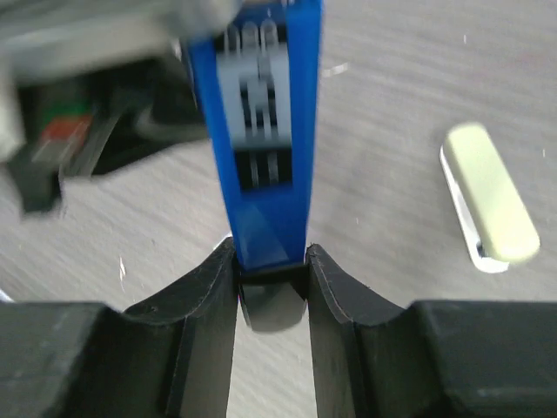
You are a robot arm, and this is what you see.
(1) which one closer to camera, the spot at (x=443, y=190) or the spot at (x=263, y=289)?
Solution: The spot at (x=263, y=289)
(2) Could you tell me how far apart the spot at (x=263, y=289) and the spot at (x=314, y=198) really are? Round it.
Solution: 18 centimeters
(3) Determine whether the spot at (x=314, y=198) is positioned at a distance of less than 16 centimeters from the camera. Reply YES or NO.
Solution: NO
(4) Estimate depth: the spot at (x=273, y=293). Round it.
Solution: 14 centimeters
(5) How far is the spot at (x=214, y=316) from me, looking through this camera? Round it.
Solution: 9 centimeters
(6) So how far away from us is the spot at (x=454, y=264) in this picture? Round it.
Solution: 26 centimeters
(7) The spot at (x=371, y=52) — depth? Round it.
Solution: 32 centimeters
